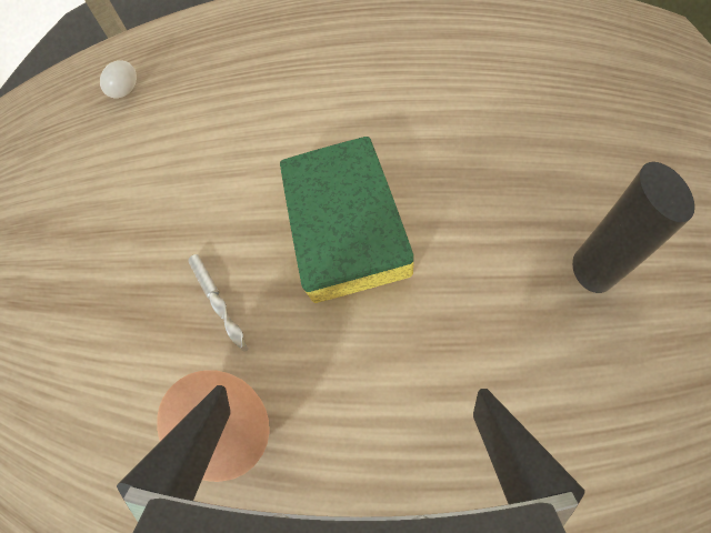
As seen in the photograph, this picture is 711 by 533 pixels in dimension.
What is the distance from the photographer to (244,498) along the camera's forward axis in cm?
17.0

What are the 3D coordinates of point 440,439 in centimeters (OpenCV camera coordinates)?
(4.4, 8.9, 17.3)

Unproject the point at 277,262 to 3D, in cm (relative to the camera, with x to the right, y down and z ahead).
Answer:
(-4.9, -0.2, 22.7)

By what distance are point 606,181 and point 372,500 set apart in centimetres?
25.9

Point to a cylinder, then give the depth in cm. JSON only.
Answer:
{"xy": [634, 227], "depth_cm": 13.5}

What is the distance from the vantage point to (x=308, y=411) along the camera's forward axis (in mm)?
187

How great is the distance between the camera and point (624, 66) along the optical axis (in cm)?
27.6

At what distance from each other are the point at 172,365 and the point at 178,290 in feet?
0.168

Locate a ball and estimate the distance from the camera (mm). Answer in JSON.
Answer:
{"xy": [239, 425], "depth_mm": 145}

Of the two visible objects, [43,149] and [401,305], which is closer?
[401,305]

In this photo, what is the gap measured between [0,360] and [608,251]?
1.573ft

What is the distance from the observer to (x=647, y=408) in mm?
158

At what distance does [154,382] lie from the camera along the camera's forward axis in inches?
8.01

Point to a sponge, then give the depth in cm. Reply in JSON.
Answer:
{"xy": [343, 221], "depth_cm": 20.4}

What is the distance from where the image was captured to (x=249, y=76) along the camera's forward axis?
0.318m

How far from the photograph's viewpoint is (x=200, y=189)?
26.2 centimetres

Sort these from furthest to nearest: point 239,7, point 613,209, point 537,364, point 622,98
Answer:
point 239,7, point 622,98, point 537,364, point 613,209

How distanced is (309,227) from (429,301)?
79 mm

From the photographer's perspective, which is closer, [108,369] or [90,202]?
[108,369]

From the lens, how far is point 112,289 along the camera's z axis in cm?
23.7
